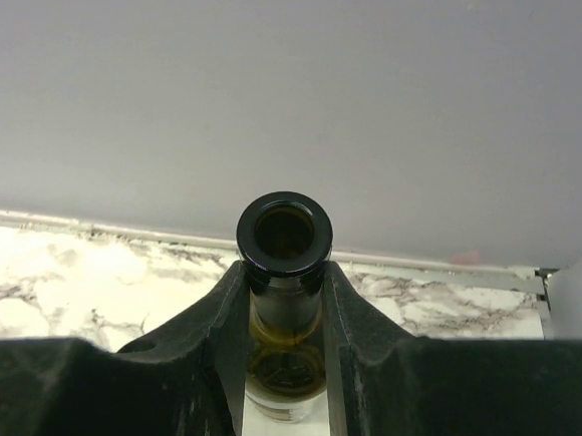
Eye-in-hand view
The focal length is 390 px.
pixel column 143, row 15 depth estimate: 9.4 in
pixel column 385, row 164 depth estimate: 12.7 in
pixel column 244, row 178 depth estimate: 14.2 in
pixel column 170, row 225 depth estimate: 17.6 in
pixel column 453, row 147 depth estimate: 11.6 in
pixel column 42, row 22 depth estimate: 9.9 in
